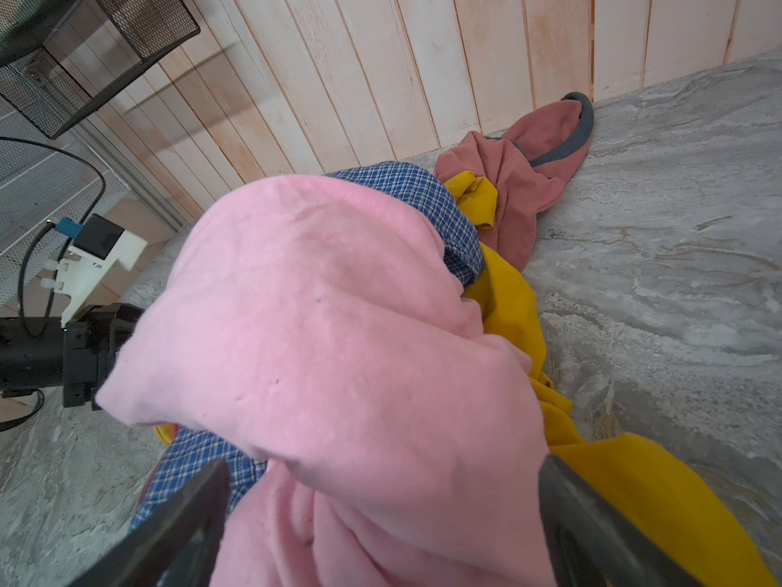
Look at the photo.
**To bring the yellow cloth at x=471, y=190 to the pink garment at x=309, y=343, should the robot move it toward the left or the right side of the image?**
left

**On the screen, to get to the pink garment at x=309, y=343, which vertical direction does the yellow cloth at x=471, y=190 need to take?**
down

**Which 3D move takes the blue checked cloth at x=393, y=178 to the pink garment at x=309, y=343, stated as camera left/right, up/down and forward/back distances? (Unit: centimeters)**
left 3.1, down 8.4, back 11.2

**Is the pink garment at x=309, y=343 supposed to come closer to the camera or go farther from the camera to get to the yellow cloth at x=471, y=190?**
farther

